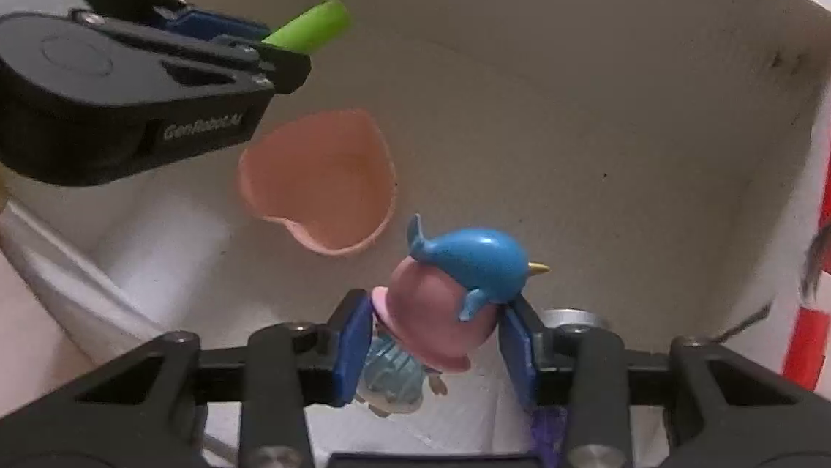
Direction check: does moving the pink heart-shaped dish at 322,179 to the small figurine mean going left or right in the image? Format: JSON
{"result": "right"}
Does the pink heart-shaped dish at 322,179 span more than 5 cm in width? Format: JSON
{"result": true}
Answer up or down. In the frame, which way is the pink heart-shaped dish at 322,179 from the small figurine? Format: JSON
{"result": "up"}
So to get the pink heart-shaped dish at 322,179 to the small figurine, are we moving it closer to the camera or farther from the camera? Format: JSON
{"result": "closer"}
